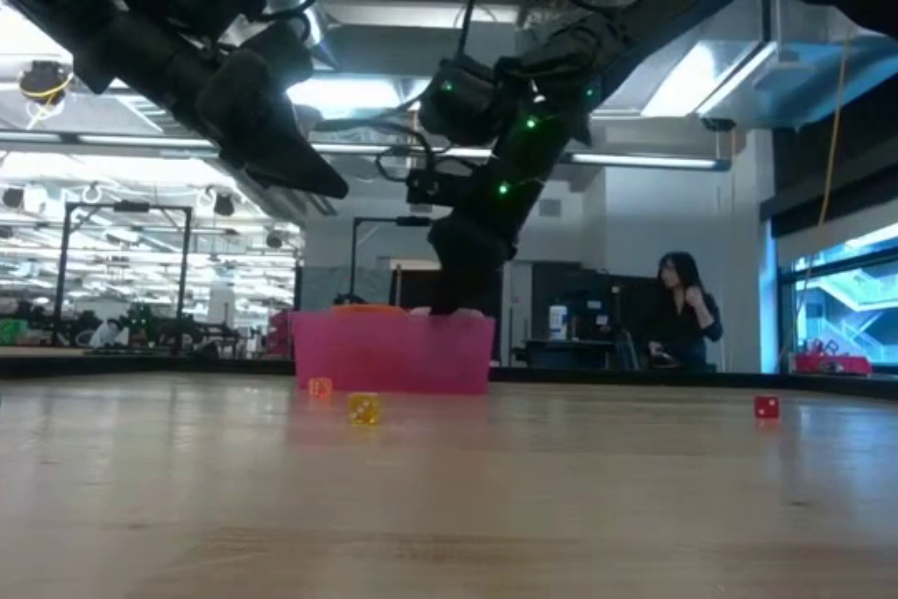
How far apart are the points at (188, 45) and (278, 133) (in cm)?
9.3
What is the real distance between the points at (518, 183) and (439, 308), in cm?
13.1
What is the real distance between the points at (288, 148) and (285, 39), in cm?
8.4
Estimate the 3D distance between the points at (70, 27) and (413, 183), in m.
0.28
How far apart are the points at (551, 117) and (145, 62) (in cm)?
31.5
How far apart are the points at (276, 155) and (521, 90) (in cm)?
21.7
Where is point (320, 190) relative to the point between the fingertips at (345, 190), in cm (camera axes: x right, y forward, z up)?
-2.1, 0.2, 0.0
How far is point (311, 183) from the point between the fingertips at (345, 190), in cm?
2.9
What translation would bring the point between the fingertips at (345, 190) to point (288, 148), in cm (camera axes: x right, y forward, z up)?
-3.9, -2.4, 2.8
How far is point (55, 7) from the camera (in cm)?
39.3
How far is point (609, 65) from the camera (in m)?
0.45
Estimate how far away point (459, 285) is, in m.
0.48
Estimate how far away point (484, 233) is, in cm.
42.0
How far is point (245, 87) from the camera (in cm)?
35.0
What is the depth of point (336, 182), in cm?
43.9
